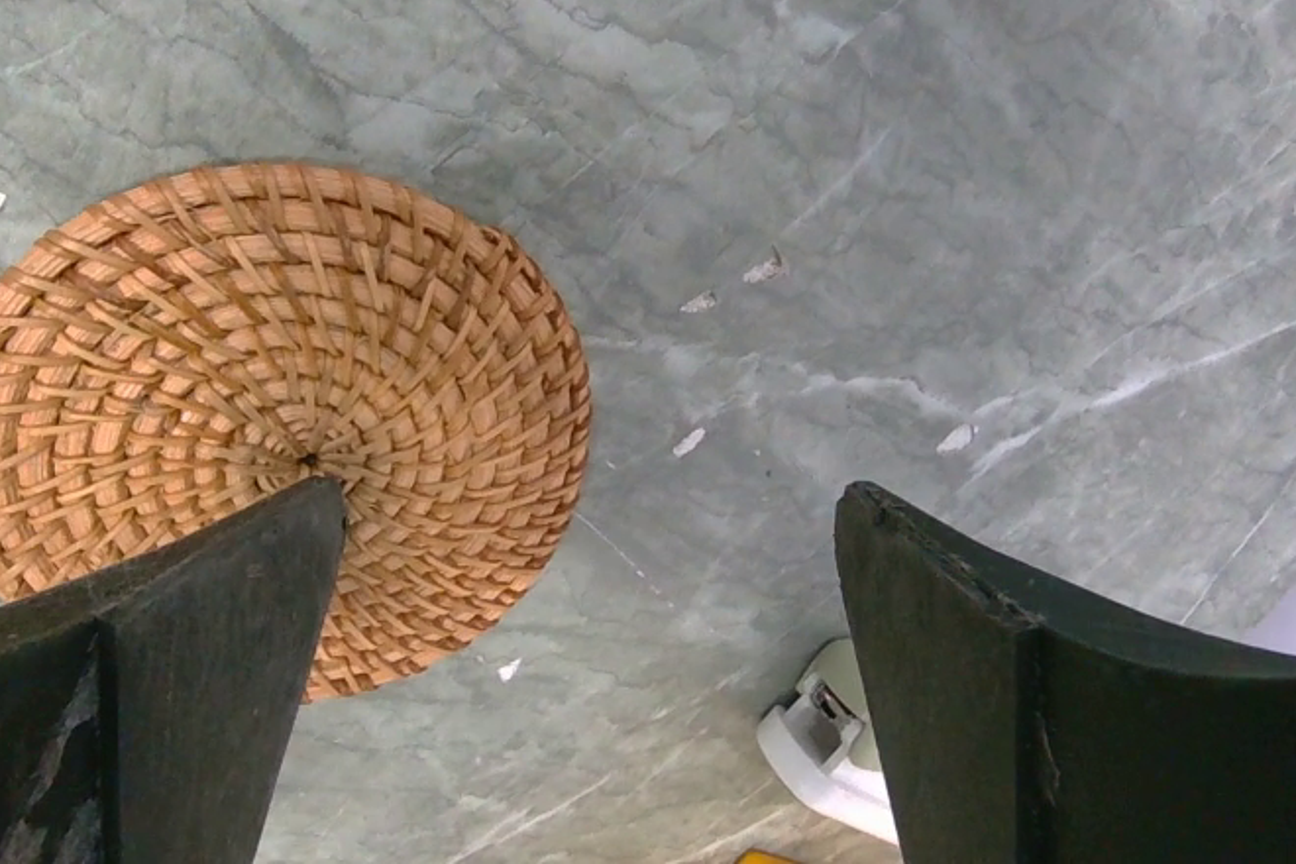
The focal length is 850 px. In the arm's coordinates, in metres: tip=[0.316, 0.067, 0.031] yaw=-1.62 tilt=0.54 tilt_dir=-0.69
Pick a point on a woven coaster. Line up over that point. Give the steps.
Woven coaster: at (271, 324)
Spot straight below the gripper: (558, 446)
Error right in the picture ~ -0.048 m
Error up in the picture ~ 0.031 m
Picture right, in the arm's axes = (cos(yaw), sin(yaw)) = (cos(-1.62), sin(-1.62)) = (-0.049, -0.999)
Picture up, in the arm's axes = (-sin(yaw), cos(yaw)) = (0.999, -0.049)
Move = error right * picture right + error up * picture up = -0.048 * (-0.049, -0.999) + 0.031 * (0.999, -0.049) = (0.033, 0.046) m
Goal = tip + move = (0.316, 0.067) + (0.033, 0.046) = (0.349, 0.113) m
Distance to move = sqrt(0.033**2 + 0.046**2) = 0.057 m
Lined up already (within 0.02 m)? 0.057 >= 0.02, so no
